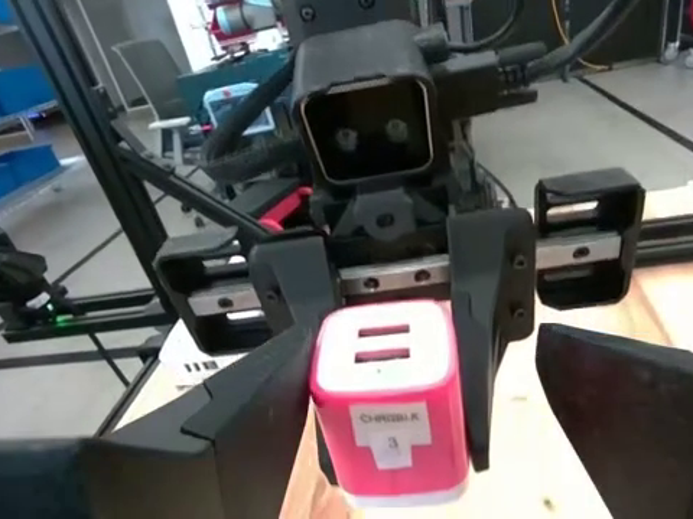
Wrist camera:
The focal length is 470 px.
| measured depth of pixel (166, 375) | 21.2 in. |
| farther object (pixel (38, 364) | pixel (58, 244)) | Pixel (58, 244). |
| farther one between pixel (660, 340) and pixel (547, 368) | Pixel (660, 340). |
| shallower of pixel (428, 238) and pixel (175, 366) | Pixel (428, 238). |
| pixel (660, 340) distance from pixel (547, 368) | 15.5 in. |
